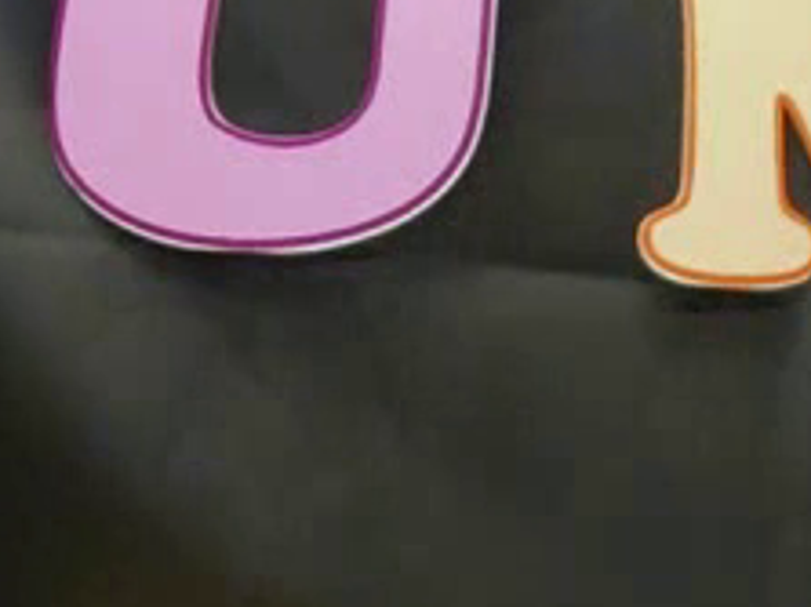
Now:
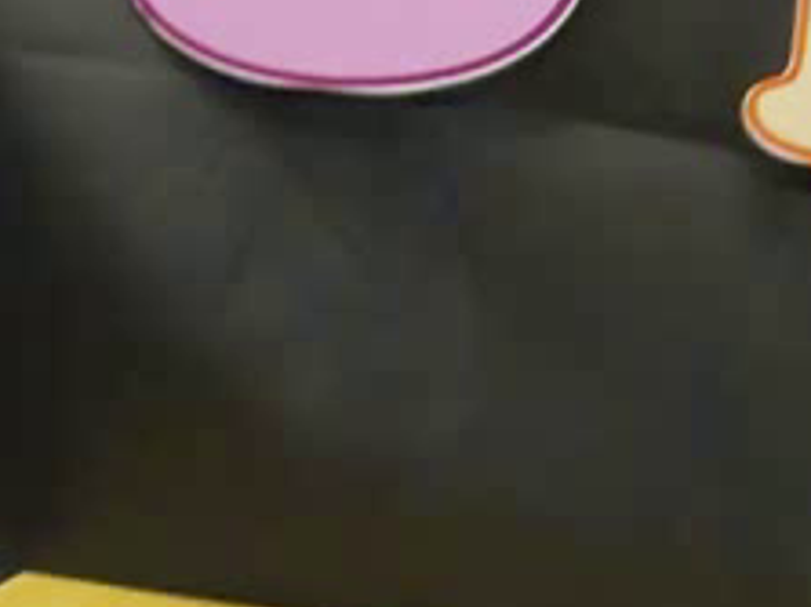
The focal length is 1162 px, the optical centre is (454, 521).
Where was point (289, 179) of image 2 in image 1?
[221, 340]
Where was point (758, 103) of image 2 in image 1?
[652, 233]
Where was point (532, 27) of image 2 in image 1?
[434, 179]
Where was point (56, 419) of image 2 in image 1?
[22, 573]
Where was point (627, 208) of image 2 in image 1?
[538, 343]
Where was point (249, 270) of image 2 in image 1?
[188, 425]
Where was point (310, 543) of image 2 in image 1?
out of view
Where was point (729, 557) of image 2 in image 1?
out of view
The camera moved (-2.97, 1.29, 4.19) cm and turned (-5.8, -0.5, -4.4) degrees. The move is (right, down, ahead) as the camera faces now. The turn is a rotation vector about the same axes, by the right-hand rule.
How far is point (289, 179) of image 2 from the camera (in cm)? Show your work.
Match in image 1: (221, 340)
Lens distortion: too large to triangulate
Estimated depth ~ 60.1 cm
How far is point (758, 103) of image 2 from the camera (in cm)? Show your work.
Match in image 1: (652, 233)
Lens distortion: too large to triangulate
Estimated depth ~ 58.8 cm
